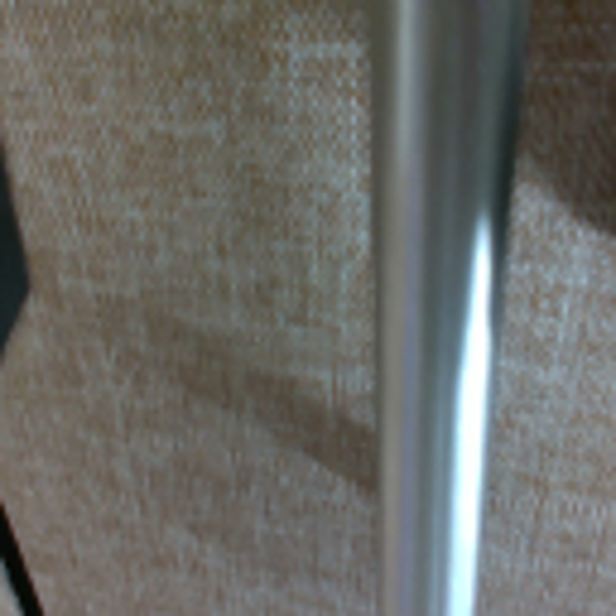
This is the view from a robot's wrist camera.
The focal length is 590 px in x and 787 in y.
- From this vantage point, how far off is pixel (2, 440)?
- Around 96 mm.
